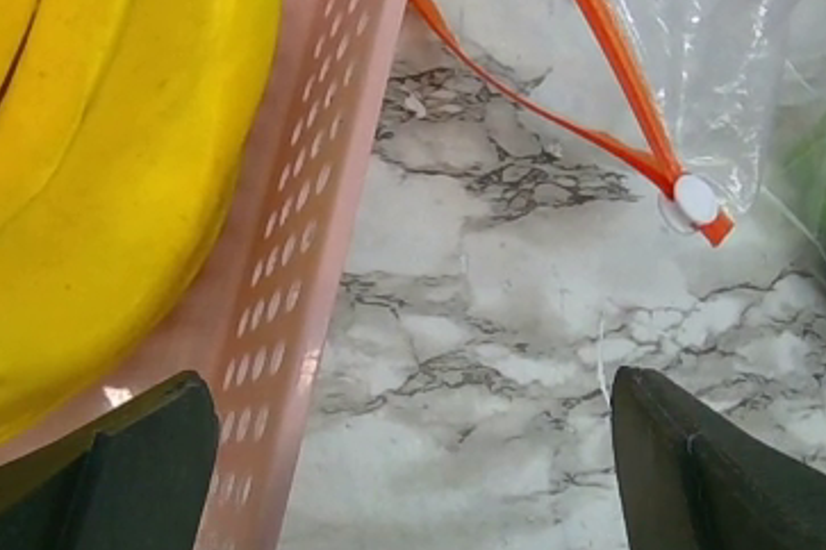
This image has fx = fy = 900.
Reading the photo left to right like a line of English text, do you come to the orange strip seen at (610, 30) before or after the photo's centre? After
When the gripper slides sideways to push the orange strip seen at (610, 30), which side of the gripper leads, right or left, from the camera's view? Right
